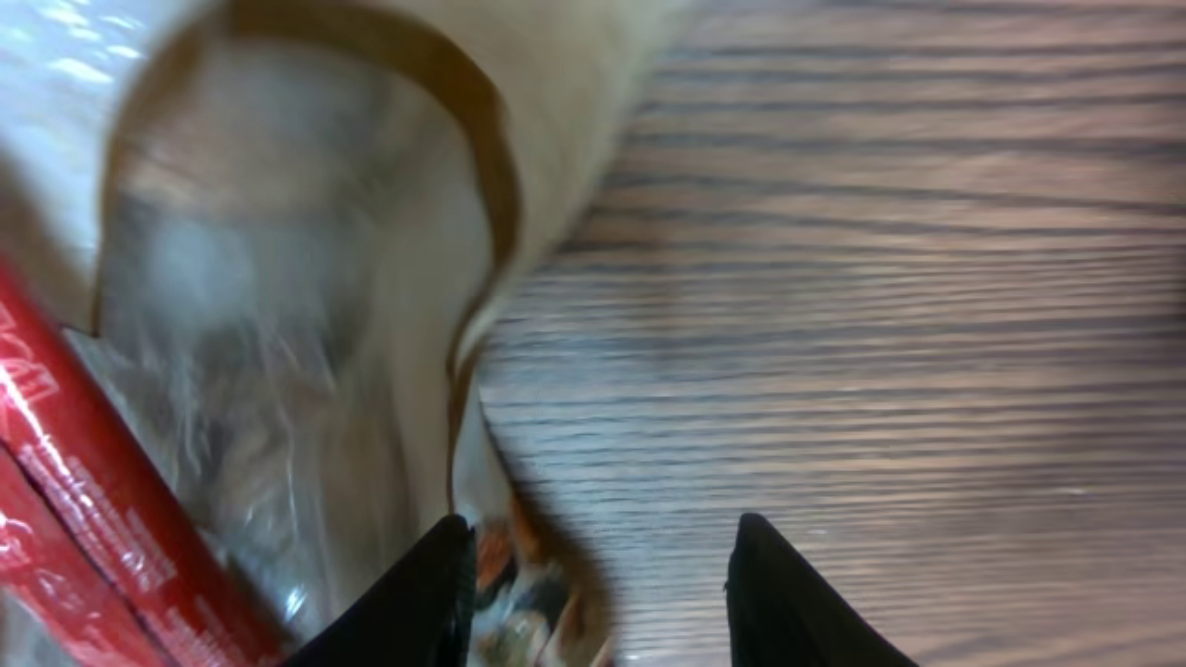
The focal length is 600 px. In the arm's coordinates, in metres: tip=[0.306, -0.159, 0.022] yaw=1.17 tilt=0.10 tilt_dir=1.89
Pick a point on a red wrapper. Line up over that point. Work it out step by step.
Red wrapper: pixel (71, 445)
Where the gripper would land: (578, 443)
Gap right in the image: about -0.073 m
Gap up in the image: about 0.020 m
Image right, in the arm's axes = (cos(yaw), sin(yaw)) = (cos(1.17), sin(1.17)) = (0.390, 0.921)
Image up, in the arm's axes = (-sin(yaw), cos(yaw)) = (-0.921, 0.390)
Move = gap right * image right + gap up * image up = -0.073 * (0.390, 0.921) + 0.020 * (-0.921, 0.390) = (-0.047, -0.059) m
New position = tip + move = (0.306, -0.159) + (-0.047, -0.059) = (0.259, -0.218) m
Length of the move = sqrt((-0.047)^2 + (-0.059)^2) = 0.075 m
Lined up before the move (within 0.02 m)? 0.075 >= 0.02, so no
